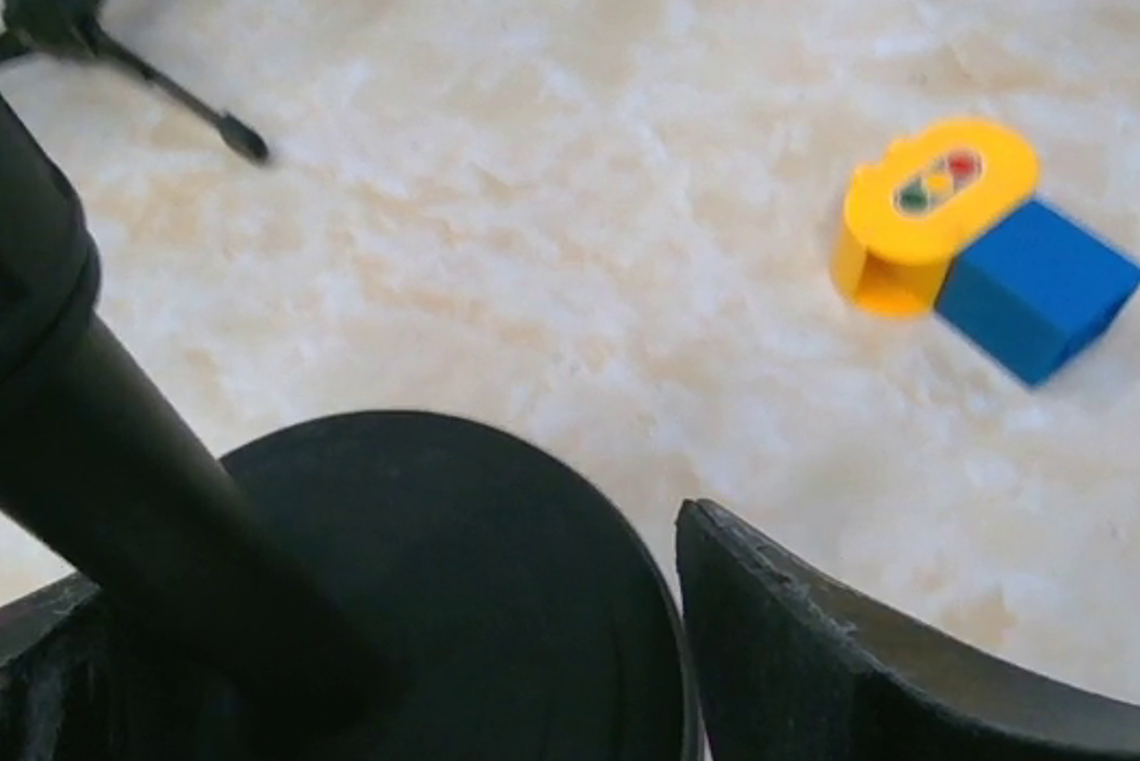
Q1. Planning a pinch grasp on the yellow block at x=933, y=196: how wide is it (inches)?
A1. Approx. 1.5 in

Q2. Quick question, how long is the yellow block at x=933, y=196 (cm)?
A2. Approx. 6.8 cm

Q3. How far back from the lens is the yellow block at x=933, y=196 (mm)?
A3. Approx. 281 mm

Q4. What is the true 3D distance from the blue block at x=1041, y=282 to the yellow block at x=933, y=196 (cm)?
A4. Approx. 4.1 cm

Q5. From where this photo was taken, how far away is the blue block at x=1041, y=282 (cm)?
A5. Approx. 26.0 cm

